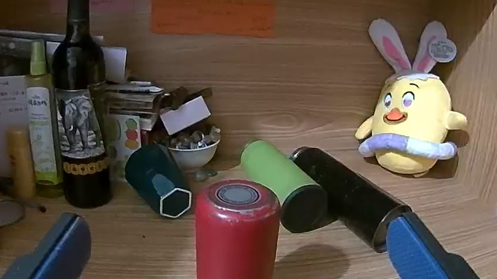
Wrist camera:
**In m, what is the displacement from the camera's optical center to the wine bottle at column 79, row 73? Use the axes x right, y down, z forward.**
(-0.194, -0.051, 0.399)

